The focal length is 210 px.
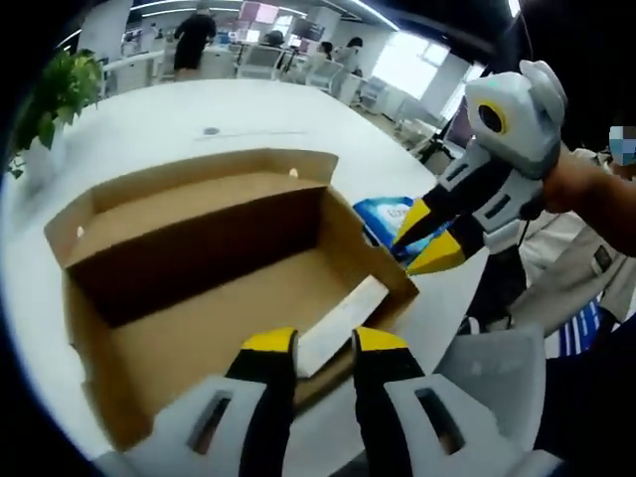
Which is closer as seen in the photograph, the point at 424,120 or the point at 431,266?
the point at 431,266

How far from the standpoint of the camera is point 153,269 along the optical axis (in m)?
0.139

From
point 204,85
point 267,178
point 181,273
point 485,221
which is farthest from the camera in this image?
point 204,85

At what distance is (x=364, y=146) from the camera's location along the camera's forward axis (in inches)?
23.09

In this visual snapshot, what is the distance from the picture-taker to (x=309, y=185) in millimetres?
225

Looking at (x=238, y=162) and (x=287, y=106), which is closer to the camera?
(x=238, y=162)

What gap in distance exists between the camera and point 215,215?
0.158m

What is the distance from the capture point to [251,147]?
0.378 meters

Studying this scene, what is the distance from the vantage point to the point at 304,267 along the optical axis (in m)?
0.256

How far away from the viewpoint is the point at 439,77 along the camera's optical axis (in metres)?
3.050

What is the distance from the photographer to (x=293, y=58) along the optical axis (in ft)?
8.476

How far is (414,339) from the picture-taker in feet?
0.805

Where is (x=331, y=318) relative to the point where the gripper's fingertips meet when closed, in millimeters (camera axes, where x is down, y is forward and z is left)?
(16, 38, -7)

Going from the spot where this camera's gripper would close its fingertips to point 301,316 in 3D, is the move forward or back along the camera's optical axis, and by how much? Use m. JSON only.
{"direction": "forward", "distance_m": 0.091}

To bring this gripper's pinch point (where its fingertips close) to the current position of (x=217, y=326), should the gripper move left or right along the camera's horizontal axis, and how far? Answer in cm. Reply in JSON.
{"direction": "left", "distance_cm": 10.5}

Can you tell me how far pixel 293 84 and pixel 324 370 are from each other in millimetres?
1179

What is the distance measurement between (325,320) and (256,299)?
0.088 m

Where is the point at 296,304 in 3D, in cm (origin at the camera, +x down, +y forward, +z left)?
(7.5, 22.3, 3.2)

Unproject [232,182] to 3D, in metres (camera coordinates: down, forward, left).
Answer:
(-0.077, 0.270, 0.133)

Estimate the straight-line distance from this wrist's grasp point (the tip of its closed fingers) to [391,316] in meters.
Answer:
0.086

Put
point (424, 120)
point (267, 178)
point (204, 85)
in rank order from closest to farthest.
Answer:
point (267, 178), point (204, 85), point (424, 120)

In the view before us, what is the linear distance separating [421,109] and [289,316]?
16.219ft

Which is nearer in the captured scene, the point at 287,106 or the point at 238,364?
the point at 238,364

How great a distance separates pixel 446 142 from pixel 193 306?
949 millimetres

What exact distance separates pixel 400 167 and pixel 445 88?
452.7 cm

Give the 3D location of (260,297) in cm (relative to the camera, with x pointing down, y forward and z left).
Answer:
(6.6, 21.2, 7.0)

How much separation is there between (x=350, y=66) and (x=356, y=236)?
3.855 meters
